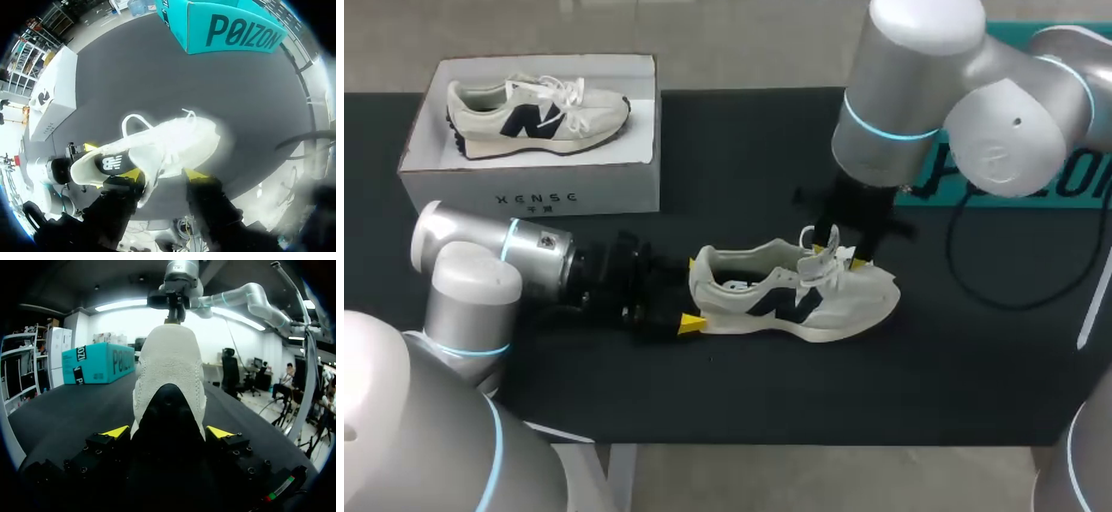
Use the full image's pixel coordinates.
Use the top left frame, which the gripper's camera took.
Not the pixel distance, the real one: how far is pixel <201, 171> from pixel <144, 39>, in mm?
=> 397
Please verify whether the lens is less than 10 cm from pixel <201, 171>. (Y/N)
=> N
